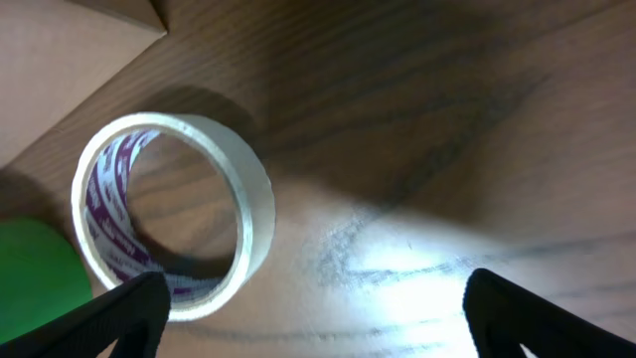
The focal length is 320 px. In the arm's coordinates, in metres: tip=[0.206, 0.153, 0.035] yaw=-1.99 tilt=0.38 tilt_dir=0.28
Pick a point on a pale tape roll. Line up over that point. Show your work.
Pale tape roll: at (117, 258)
Where the gripper would land: (343, 242)
Error right in the image ~ -0.108 m
Error up in the image ~ -0.013 m
Image right, in the arm's axes = (cos(yaw), sin(yaw)) = (cos(-1.99), sin(-1.99)) = (-0.407, -0.913)
Image up, in the arm's axes = (-sin(yaw), cos(yaw)) = (0.913, -0.407)
Move = error right * image right + error up * image up = -0.108 * (-0.407, -0.913) + (-0.013) * (0.913, -0.407) = (0.032, 0.104) m
New position = tip + move = (0.206, 0.153) + (0.032, 0.104) = (0.238, 0.257) m
Distance to move = sqrt(0.032**2 + 0.104**2) = 0.109 m
Lined up already (within 0.02 m)? 0.109 >= 0.02, so no
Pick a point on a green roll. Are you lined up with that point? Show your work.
Green roll: at (45, 286)
Where the gripper would land: (343, 242)
Error right in the image ~ -0.147 m
Error up in the image ~ -0.031 m
Image right, in the arm's axes = (cos(yaw), sin(yaw)) = (cos(-1.99), sin(-1.99)) = (-0.407, -0.913)
Image up, in the arm's axes = (-sin(yaw), cos(yaw)) = (0.913, -0.407)
Move = error right * image right + error up * image up = -0.147 * (-0.407, -0.913) + (-0.031) * (0.913, -0.407) = (0.032, 0.147) m
New position = tip + move = (0.206, 0.153) + (0.032, 0.147) = (0.238, 0.300) m
Distance to move = sqrt(0.032**2 + 0.147**2) = 0.150 m
Lined up (within 0.02 m)? 0.150 >= 0.02, so no
